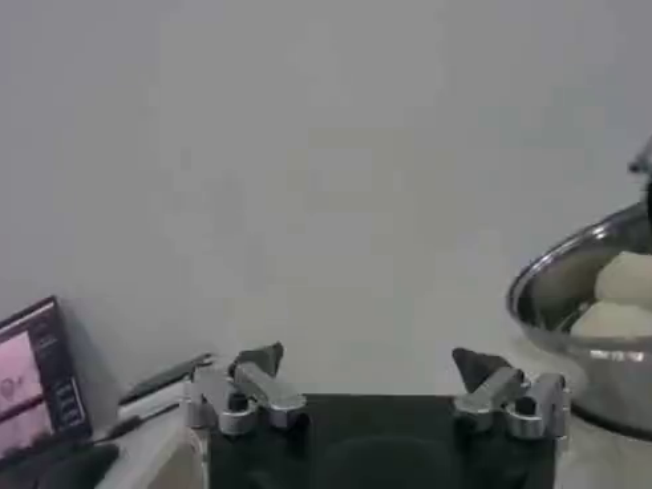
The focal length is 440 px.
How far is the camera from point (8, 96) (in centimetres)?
73.1

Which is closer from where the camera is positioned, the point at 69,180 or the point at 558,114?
the point at 558,114

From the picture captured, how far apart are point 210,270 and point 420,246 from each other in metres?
0.347

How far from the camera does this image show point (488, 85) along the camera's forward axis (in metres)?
0.607

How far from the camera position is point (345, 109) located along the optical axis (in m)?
0.650

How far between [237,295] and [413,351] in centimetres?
30.7

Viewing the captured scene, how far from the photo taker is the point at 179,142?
0.703 meters

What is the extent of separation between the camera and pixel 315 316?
2.387ft

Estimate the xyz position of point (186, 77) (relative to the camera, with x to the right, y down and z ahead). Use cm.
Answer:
(-21.3, -25.5, 68.0)

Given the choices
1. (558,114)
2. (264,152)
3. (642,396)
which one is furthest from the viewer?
(264,152)

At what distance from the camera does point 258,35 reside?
2.133ft

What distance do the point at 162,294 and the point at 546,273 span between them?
601 mm

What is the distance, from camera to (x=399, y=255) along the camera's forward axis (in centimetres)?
68.2

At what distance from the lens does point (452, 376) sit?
710 mm

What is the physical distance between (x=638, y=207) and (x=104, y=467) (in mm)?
677

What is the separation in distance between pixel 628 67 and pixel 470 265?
1.125ft

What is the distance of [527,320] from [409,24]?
0.442 meters

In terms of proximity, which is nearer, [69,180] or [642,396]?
[642,396]

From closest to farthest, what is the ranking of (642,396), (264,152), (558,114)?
(642,396) → (558,114) → (264,152)

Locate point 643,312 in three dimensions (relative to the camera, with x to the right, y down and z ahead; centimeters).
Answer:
(25.6, 5.5, 33.8)

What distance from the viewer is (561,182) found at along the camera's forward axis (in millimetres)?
616

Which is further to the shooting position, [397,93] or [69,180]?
[69,180]

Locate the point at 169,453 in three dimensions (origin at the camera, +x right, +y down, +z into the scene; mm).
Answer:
(-187, 251, 531)
